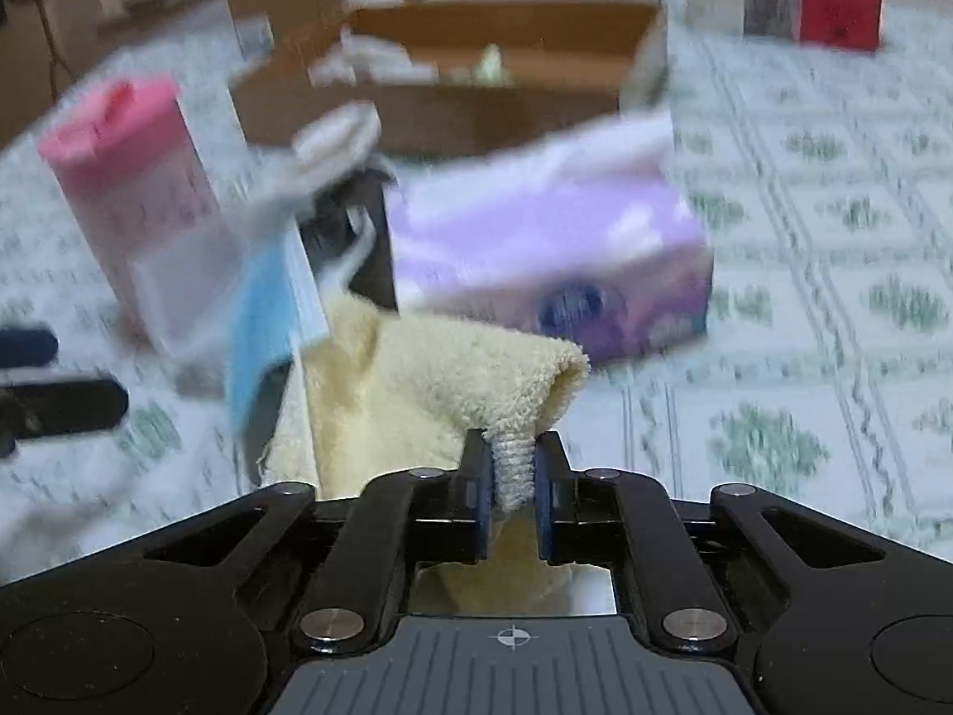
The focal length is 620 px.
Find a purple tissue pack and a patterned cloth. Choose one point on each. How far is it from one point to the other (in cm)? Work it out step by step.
Purple tissue pack: at (598, 265), depth: about 24.4 cm
Patterned cloth: at (938, 354), depth: about 25.1 cm
Gap across the image: about 18.1 cm
Depth gap = 25.1 - 24.4 = 0.7 cm
Distance = sqrt(gap across the image^2 + depth gap^2) = sqrt(18.1^2 + 0.7^2) = 18.1 cm
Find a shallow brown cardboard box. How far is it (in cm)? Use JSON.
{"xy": [576, 59], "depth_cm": 55.4}
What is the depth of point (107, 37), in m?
1.486
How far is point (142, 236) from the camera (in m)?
0.283
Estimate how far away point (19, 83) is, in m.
1.229
